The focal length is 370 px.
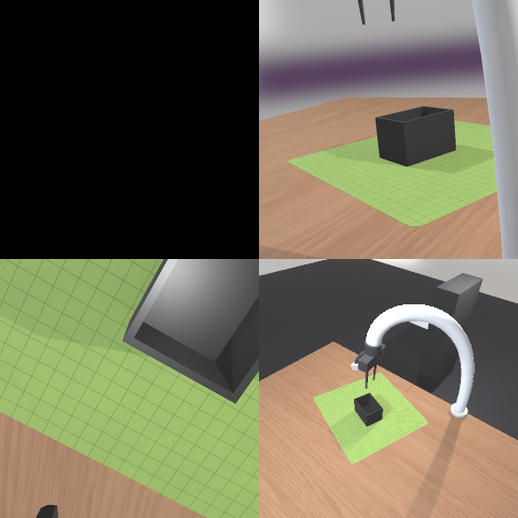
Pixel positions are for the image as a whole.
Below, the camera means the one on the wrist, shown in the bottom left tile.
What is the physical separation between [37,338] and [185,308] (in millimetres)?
137

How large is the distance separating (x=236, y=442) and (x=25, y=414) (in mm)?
209

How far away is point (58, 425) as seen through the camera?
369mm

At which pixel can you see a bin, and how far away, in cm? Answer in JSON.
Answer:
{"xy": [227, 303], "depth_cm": 31.7}

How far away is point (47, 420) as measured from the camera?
368mm

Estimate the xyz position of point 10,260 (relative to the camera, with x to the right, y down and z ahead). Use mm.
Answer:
(-102, -110, 319)

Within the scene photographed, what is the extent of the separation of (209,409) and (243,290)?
0.113m

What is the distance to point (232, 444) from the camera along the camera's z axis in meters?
0.365

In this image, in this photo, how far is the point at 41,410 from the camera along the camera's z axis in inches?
14.36

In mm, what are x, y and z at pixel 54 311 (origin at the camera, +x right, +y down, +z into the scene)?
(-67, -68, 332)

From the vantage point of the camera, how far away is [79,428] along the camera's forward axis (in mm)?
369

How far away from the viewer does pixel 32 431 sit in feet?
1.224

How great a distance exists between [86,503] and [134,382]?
0.145 meters

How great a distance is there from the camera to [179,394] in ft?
1.152

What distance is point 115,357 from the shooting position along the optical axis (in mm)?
343
